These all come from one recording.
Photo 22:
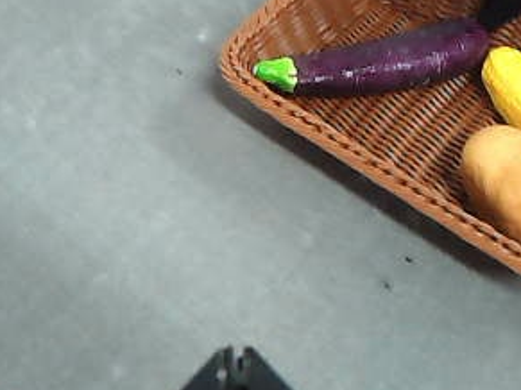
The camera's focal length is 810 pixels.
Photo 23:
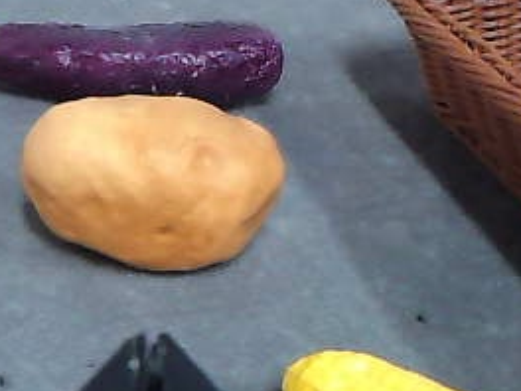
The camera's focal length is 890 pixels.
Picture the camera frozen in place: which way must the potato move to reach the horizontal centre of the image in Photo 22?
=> left
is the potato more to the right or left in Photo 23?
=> left
